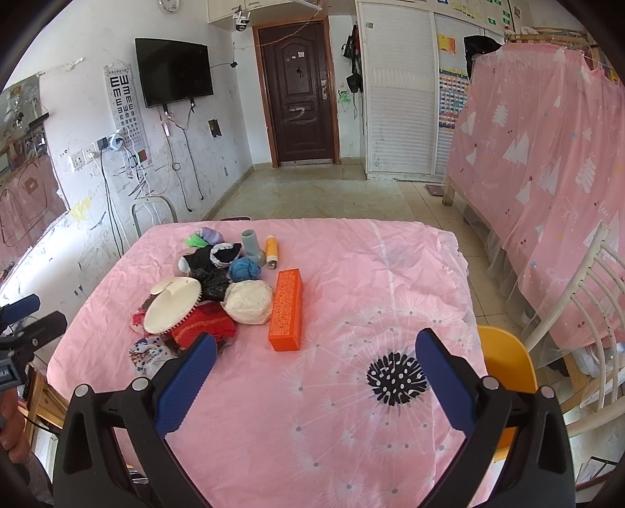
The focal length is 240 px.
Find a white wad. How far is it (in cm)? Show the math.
Location: (250, 302)
Edges: (223, 300), (272, 303)
Size in pixels = √((272 - 223)² + (303 - 300)²) = 49 px
True size ≈ 5.0 cm
Distance = focal length · true size / size in pixels = 240 · 5.0 / 49 = 24.5 cm
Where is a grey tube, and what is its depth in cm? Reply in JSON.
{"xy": [252, 246], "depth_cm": 30.3}
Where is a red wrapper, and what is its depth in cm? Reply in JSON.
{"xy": [207, 324], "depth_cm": 20.3}
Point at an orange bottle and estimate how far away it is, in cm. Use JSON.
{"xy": [272, 251], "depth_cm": 31.4}
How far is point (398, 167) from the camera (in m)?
2.339
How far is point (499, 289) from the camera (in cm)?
109.7
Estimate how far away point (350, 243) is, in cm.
32.4
